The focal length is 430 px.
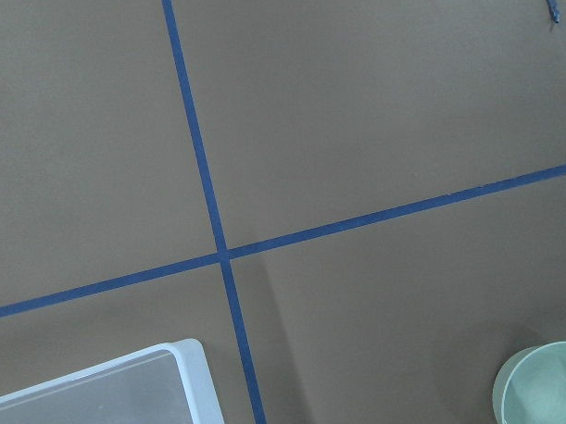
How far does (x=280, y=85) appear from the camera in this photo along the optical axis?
0.45 m

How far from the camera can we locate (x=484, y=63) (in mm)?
445

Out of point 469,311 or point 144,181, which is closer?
point 469,311

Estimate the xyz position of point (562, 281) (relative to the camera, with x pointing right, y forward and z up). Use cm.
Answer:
(27.1, 41.2, -6.8)

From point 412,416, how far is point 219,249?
0.24 meters

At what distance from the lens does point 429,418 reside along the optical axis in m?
0.40

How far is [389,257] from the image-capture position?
42.2 centimetres

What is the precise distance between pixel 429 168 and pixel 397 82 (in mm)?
95

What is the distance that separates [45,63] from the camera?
46.4cm

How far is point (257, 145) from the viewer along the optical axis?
0.44 metres

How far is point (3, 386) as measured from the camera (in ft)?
1.37

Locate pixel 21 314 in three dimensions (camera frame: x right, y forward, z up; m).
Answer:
(-0.258, 0.427, -0.101)

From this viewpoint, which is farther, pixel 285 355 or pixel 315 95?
pixel 315 95

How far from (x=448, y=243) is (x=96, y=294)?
0.35 meters

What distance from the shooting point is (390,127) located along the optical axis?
44.0 cm

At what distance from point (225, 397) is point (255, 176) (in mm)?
216

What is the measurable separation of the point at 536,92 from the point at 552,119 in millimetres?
33

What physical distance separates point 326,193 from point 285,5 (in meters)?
0.21

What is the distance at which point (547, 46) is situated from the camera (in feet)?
1.46

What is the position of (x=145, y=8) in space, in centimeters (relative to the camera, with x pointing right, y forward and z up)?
(-14.8, 46.9, 22.0)
